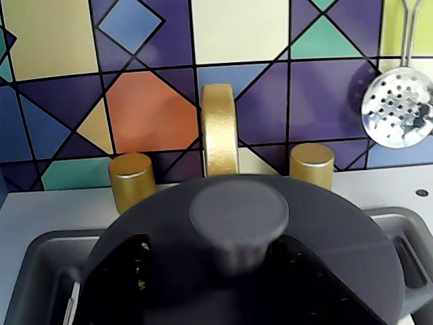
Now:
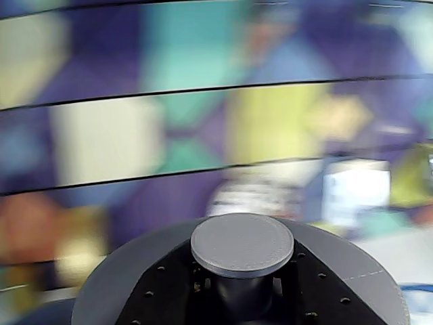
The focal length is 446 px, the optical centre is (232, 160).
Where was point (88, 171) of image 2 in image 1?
[237, 47]
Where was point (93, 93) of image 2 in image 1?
out of view
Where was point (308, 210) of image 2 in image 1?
out of view
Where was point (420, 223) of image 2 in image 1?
out of view
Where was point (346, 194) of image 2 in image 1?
out of view
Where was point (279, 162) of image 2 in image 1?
out of view
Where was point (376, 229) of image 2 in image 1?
out of view
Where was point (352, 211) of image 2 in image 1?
out of view
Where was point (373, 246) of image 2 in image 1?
out of view
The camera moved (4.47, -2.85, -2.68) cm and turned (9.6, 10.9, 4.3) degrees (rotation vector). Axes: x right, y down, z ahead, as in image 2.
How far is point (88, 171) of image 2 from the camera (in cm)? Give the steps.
Match in image 1: (237, 47)
Lens distortion: small
Corrected for the turn = (237, 47) rotated by (-9.6, -10.9, -4.3) degrees = (147, 126)
Shift in x = 147 − 88 = 59 px
Pixels from centre = 147 − 232 = -85 px
Depth = (focal length × move right − pixels from centre × move ahead) / shift = (446 × 4.47 − (-85) × (-2.68)) / 59 = (1993.62 − 227.8) / 59 = 1765.82 / 59 = 29.9 cm
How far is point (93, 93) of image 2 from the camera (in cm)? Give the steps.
Match in image 1: out of view, so can't triangulate
Estimated depth ≈ 28.0 cm
